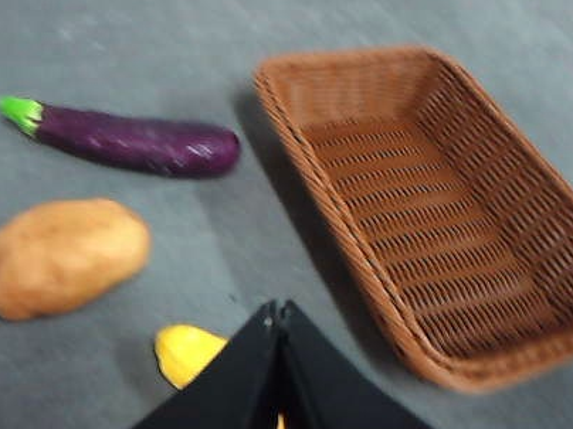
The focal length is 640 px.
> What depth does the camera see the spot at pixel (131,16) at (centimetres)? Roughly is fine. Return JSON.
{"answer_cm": 61}
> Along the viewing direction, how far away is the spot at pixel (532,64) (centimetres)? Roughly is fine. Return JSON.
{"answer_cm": 73}
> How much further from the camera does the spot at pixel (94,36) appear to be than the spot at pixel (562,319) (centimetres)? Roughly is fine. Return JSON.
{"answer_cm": 11}
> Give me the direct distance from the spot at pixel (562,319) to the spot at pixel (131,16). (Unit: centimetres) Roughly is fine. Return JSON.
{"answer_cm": 46}
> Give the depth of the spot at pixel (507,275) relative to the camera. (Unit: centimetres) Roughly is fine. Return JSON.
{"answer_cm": 48}
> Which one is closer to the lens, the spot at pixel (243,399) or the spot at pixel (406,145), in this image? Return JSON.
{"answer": "spot at pixel (243,399)"}
